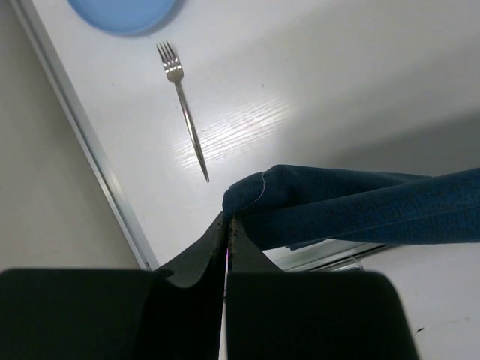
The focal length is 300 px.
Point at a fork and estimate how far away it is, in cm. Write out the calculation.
Pixel: (172, 67)
Opposite edges: (164, 42), (205, 162)
Size in the image = sqrt((205 - 164)^2 + (162 - 42)^2) = 127 px
True size: about 19.7 cm
Distance = focal length * true size / size in the image = 300 * 19.7 / 127 = 46.5 cm
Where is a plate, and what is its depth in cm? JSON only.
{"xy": [115, 16], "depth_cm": 45.5}
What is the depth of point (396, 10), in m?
0.405
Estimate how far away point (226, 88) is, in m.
0.457
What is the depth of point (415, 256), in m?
0.461
